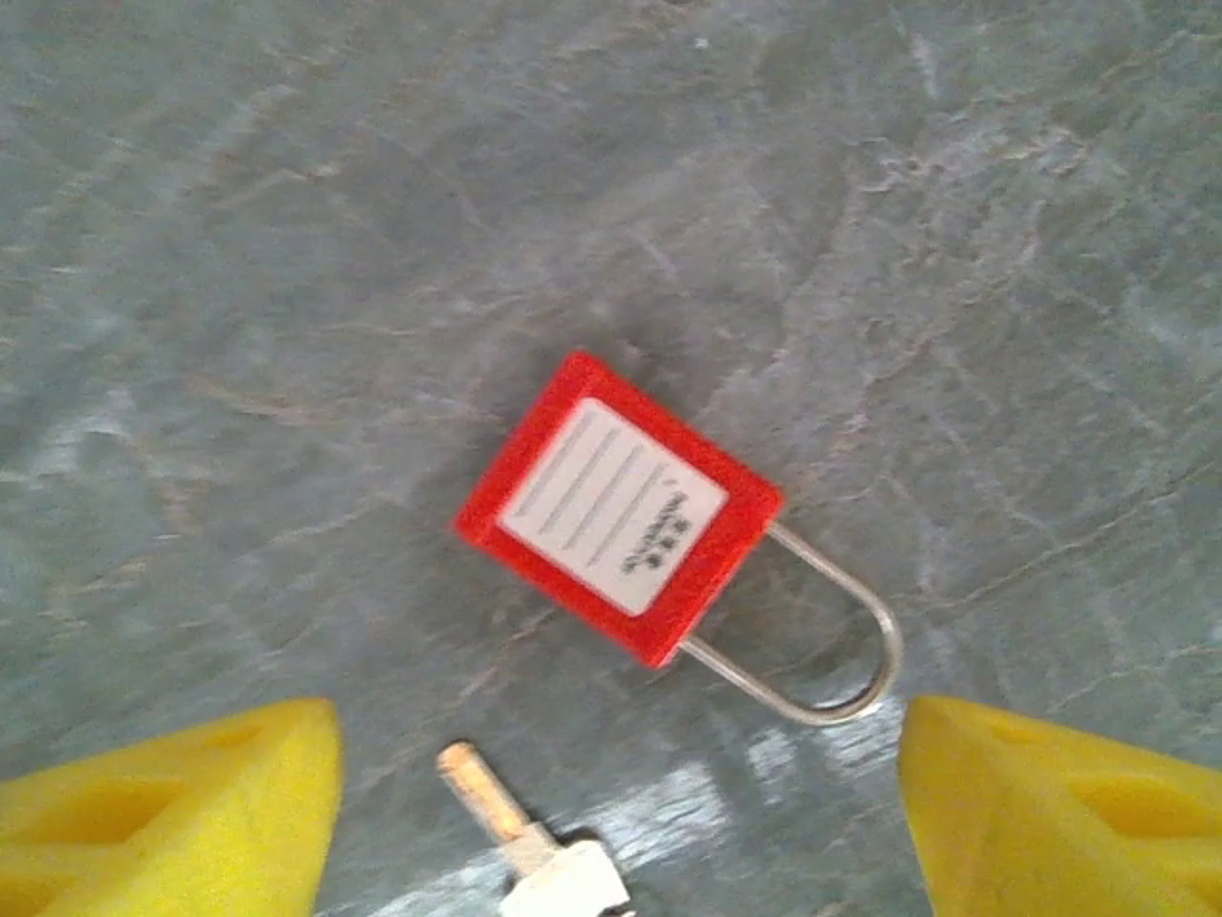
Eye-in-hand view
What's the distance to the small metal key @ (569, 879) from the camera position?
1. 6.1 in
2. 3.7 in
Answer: 1
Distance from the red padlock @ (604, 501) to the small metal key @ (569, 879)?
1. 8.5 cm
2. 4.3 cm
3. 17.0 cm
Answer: 1
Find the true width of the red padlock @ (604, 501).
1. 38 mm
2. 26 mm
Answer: 1
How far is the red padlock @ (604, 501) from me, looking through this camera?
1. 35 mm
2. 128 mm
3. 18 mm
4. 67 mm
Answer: 2
